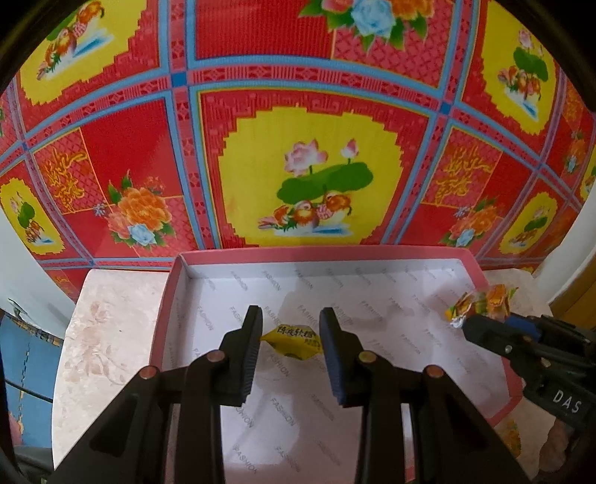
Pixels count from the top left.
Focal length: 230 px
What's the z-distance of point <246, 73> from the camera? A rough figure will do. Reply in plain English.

Relative to the camera, point <246, 73> sits at a depth of 8 centimeters.

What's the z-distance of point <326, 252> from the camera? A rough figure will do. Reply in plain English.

Relative to the camera, point <326, 252> sits at a depth of 18 centimeters.

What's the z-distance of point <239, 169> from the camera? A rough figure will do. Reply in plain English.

Relative to the camera, point <239, 169> sits at a depth of 12 centimeters.

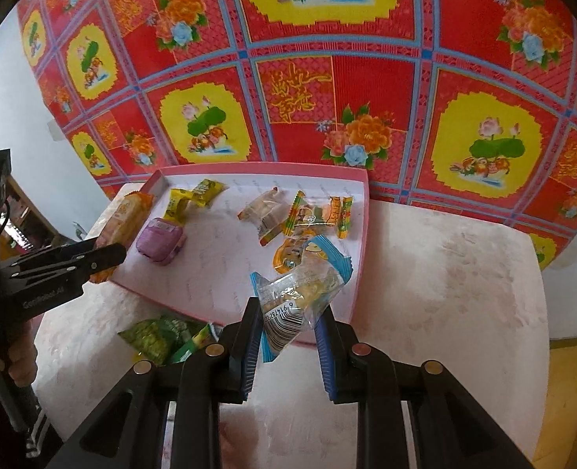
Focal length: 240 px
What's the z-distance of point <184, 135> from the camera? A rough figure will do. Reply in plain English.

Relative to the camera, point <184, 135> sits at a depth of 25 centimeters.

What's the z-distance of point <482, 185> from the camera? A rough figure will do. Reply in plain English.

Relative to the camera, point <482, 185> sits at a depth of 18 centimeters.

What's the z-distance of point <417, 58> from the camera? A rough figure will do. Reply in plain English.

Relative to the camera, point <417, 58> sits at a depth of 12 centimeters.

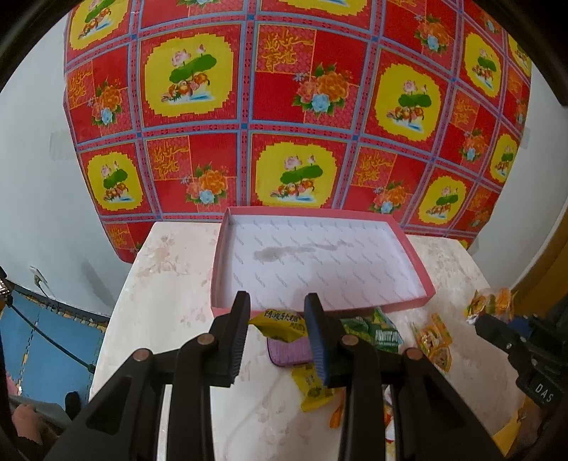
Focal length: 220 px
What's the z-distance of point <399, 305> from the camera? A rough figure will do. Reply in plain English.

Relative to the camera, point <399, 305> sits at a depth of 22 centimeters.

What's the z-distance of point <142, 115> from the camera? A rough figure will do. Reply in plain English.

Relative to the camera, point <142, 115> sits at a depth of 21 centimeters.

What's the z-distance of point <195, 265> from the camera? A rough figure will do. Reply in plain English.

Relative to the camera, point <195, 265> sits at a depth of 27 centimeters.

